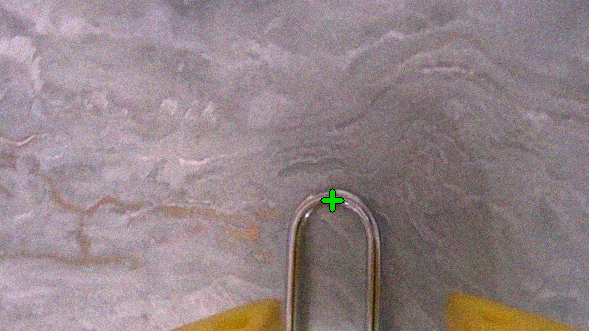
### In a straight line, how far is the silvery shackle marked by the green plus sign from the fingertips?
~1.2 inches

